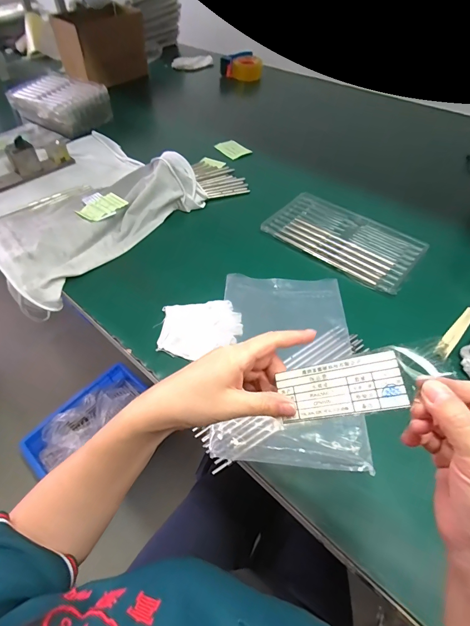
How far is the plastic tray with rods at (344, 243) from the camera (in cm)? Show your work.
Opposite edges: (273, 214), (409, 274)
Actual span ≈ 29.1 cm
Span in the image = √((409 - 273)² + (274 - 214)²) = 149 px
Focal length ≈ 330 px
Depth = focal length · actual span / span in the image = 330 · 29.1 / 149 = 64.4 cm
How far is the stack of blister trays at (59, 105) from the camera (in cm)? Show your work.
Opposite edges: (8, 90), (111, 119)
Actual span ≈ 31.2 cm
Span in the image = √((111 - 8)² + (119 - 90)²) = 107 px
Depth = focal length · actual span / span in the image = 330 · 31.2 / 107 = 96.2 cm
